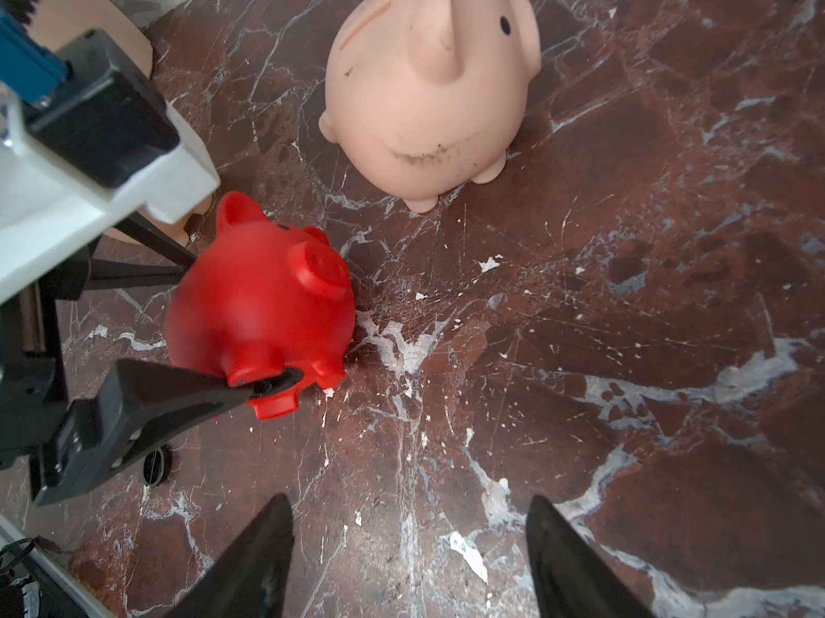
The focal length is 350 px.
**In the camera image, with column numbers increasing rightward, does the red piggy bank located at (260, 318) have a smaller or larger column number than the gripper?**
smaller

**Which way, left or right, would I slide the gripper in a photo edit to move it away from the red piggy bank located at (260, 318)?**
right

